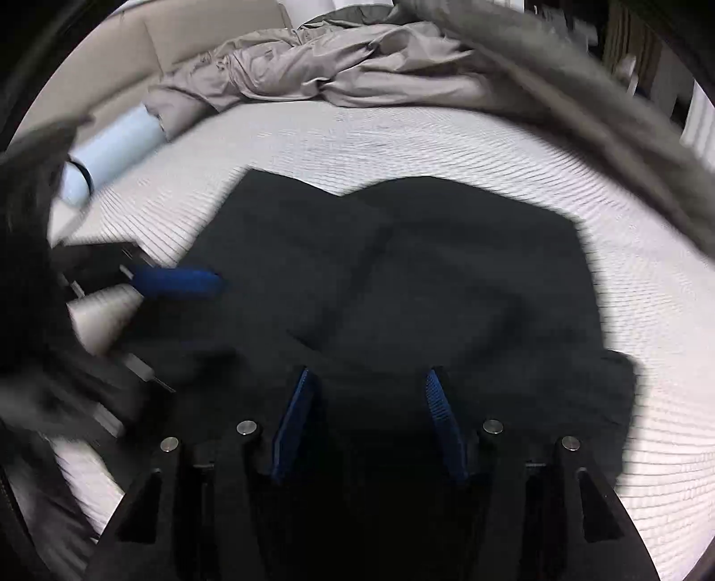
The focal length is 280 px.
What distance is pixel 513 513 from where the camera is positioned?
4.3 centimetres

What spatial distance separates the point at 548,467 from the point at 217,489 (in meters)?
0.092

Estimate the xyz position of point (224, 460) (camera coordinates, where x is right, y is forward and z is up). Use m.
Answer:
(-0.041, 0.061, -0.044)

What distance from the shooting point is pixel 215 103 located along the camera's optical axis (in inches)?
20.21

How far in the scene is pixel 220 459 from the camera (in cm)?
6.1

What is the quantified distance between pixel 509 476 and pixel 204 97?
90.7cm

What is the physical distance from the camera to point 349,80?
402mm

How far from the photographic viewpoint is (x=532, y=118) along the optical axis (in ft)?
1.215

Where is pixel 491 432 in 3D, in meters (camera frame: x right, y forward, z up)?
(0.040, 0.074, -0.040)

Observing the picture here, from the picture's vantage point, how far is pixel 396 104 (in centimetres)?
41.5

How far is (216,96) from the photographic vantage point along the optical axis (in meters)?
0.508

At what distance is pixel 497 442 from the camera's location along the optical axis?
0.068 meters

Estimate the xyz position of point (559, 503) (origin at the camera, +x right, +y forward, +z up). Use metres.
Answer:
(0.048, 0.042, -0.050)

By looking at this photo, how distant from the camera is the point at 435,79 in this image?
37.3 centimetres

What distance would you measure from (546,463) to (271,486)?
0.264ft
